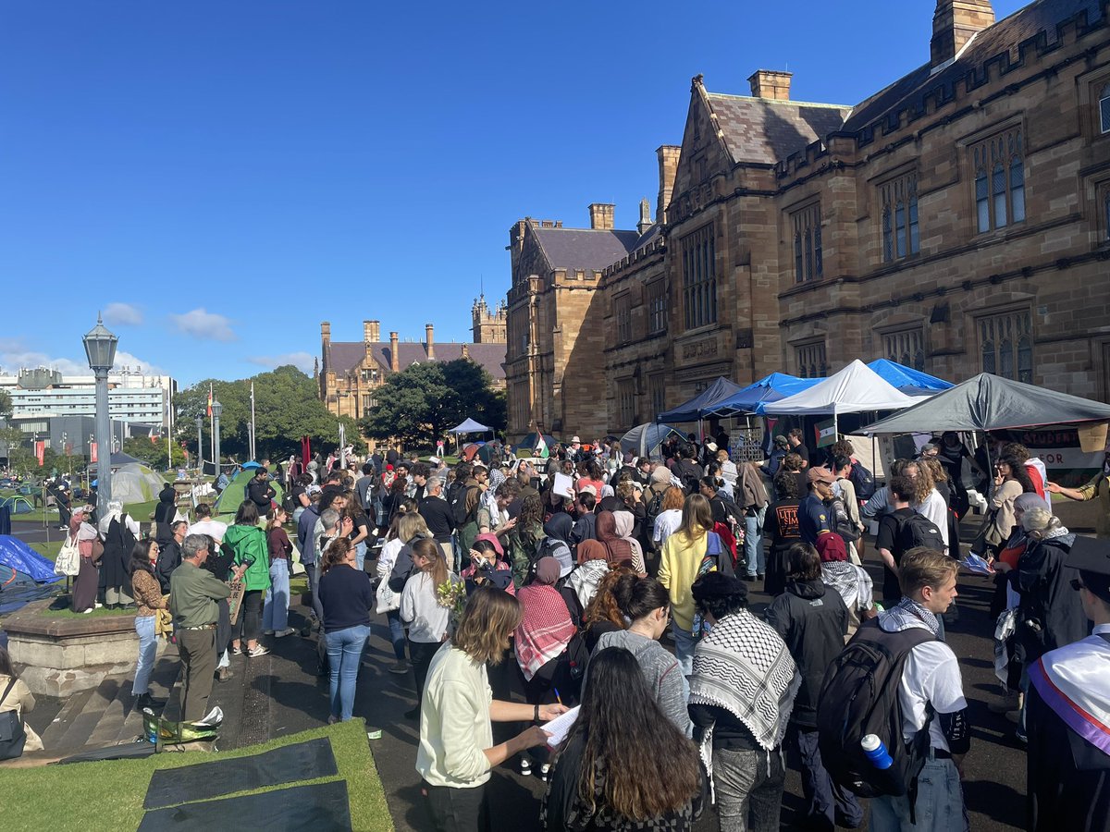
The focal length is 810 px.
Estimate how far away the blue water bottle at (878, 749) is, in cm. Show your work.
Edge pixels: (863, 736), (889, 768)
Physical size ≈ 17.5 cm
Size in the image = √((889 − 863)² + (768 − 736)²) = 41 px
Distance = focal length × physical size / size in the image = 810 × 17.5 / 41 = 345.7 cm
